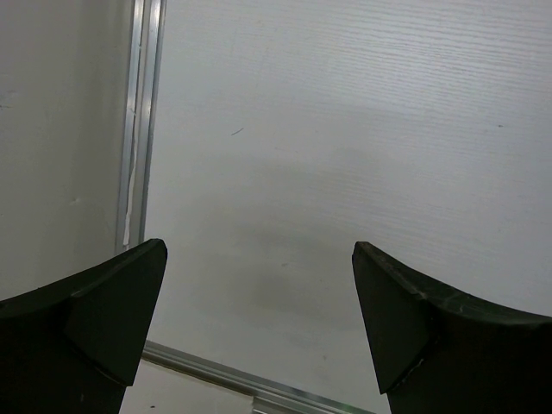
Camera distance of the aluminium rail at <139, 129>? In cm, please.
35.2 cm.
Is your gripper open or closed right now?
It's open.
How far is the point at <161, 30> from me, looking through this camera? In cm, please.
31.7 cm.
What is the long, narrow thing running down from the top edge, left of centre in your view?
It's a shiny metal strip, like a rail or edge trim.
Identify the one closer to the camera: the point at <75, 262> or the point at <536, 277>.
The point at <536, 277>.
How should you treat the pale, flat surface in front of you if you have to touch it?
Touch it lightly and avoid scratching it.
